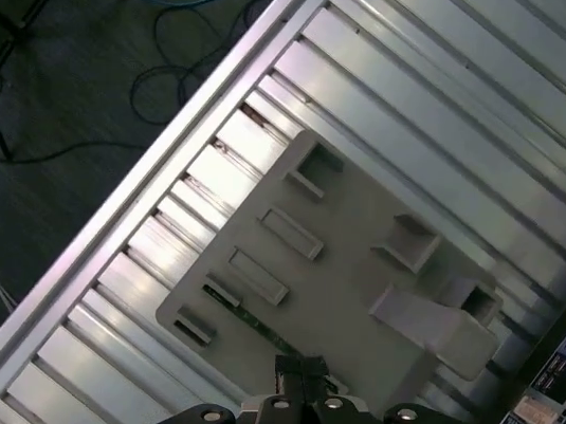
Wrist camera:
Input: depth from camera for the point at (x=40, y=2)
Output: 1.141 m
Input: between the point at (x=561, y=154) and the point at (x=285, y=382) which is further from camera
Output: the point at (x=561, y=154)
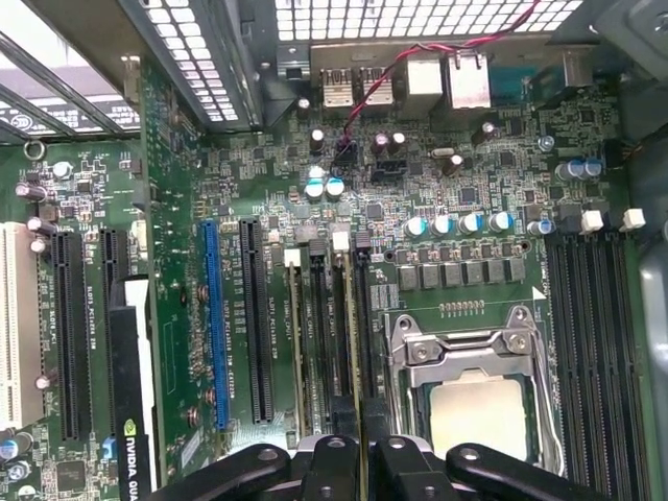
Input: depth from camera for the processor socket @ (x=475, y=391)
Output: 0.187 m
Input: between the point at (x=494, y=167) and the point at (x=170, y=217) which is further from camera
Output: the point at (x=494, y=167)
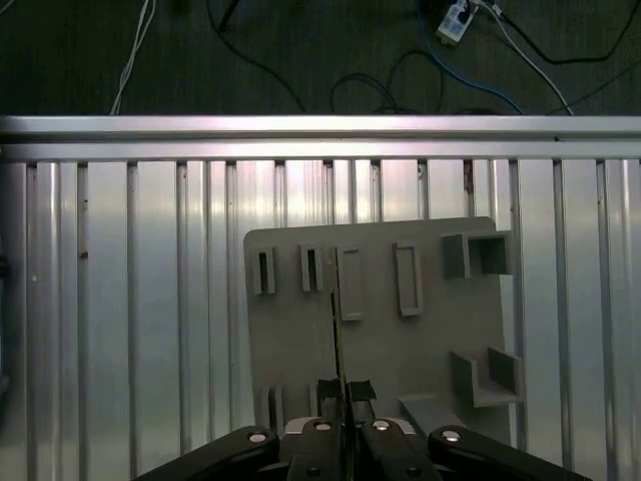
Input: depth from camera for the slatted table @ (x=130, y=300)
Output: 0.319 m
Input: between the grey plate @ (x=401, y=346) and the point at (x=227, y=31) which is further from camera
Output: the point at (x=227, y=31)
